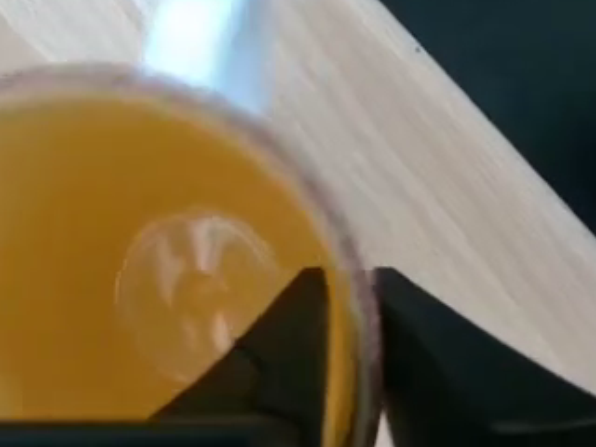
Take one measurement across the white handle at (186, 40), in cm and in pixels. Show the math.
Physical span ≈ 3.7 cm
Edges: (144, 40), (259, 40)
Apparent span = 259 - 144 = 115 px
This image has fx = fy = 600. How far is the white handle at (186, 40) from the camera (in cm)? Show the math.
Depth = focal length · physical span / apparent span = 600 · 3.7 / 115 = 19.3 cm
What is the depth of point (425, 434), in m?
0.075
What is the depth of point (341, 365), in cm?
8.8
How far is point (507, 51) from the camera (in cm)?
23.6
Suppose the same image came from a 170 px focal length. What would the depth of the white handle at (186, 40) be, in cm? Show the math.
Depth = focal length · physical span / apparent span = 170 · 3.7 / 115 = 5.5 cm
